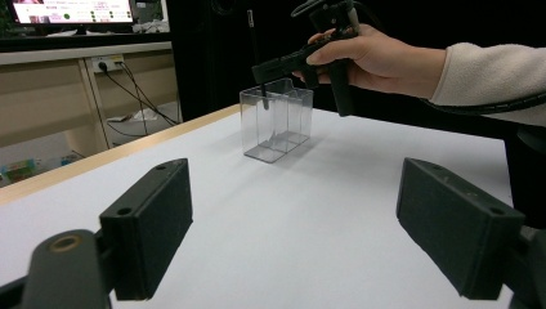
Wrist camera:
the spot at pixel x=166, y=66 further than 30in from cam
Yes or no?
yes
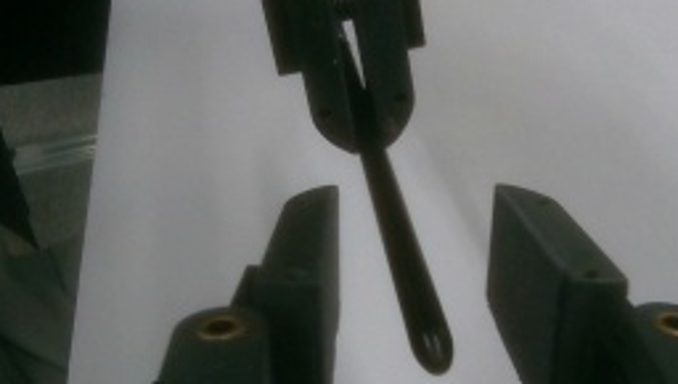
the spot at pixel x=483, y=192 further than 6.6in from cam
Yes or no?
yes
